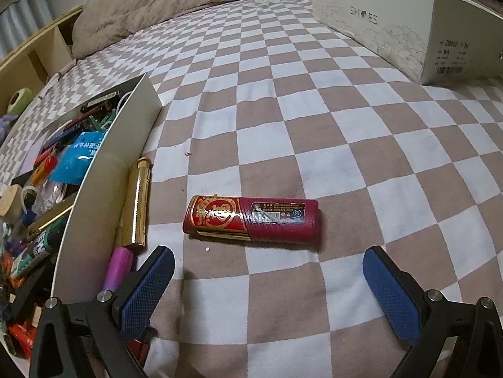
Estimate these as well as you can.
Does the small red lighter at (252, 219) have a width larger than 2 inches? (yes/no)
No.

Which object, the small red lighter at (252, 219) or the white rectangular box at (433, 34), has more distance to the camera?
From the camera's viewpoint, the farther of the small red lighter at (252, 219) and the white rectangular box at (433, 34) is the white rectangular box.

The purple-pink tube at (122, 257) from the small red lighter at (252, 219), distance? Report lengths in inches.
The estimated distance from the small red lighter at (252, 219) to the purple-pink tube at (122, 257) is 3.7 inches.

